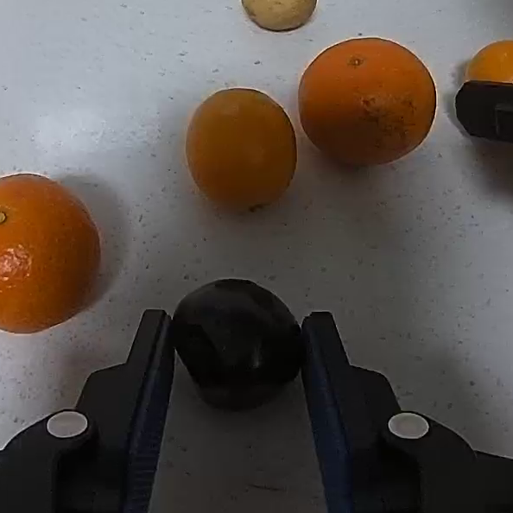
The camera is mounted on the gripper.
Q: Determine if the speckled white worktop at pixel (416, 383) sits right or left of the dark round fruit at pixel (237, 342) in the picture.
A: right
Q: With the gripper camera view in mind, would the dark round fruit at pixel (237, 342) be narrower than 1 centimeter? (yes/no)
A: no
